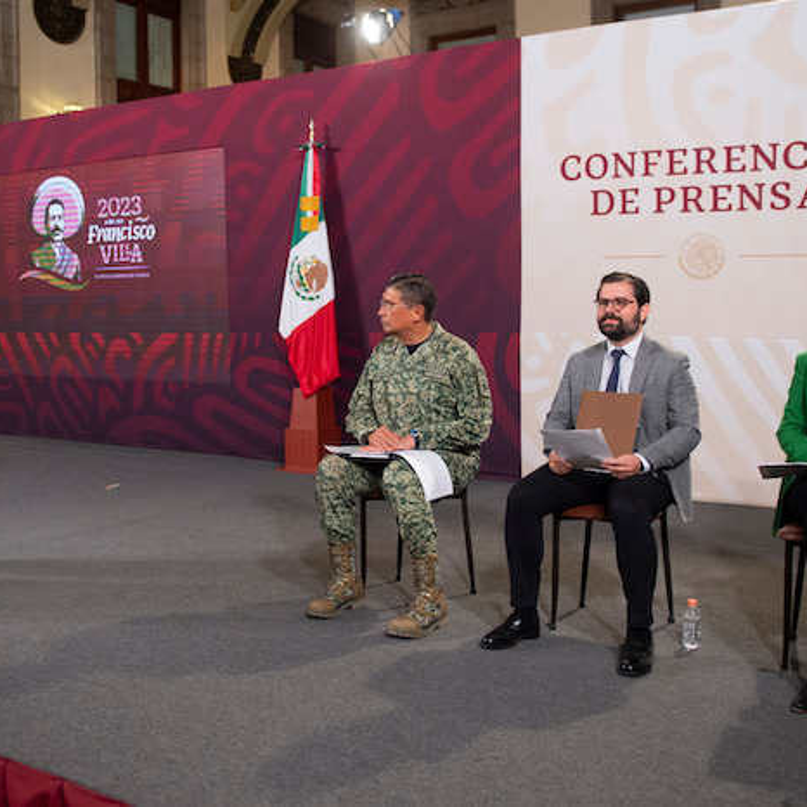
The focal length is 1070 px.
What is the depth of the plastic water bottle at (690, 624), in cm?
307.2
